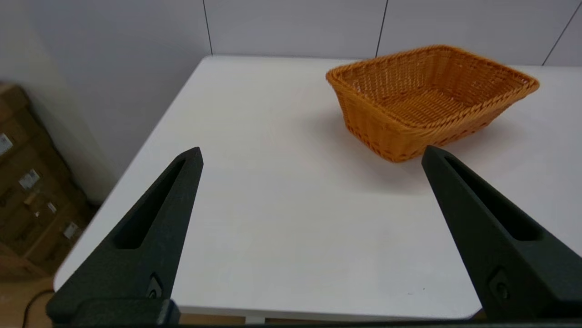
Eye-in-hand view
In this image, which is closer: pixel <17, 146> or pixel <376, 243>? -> pixel <376, 243>
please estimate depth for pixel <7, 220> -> 88.7 centimetres
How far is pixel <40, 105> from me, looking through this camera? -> 87.7 centimetres
